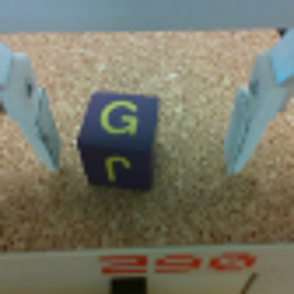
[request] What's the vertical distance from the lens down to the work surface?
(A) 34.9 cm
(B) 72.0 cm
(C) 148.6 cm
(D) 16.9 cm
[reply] (D)
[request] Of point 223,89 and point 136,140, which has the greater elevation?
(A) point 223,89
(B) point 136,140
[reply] (B)
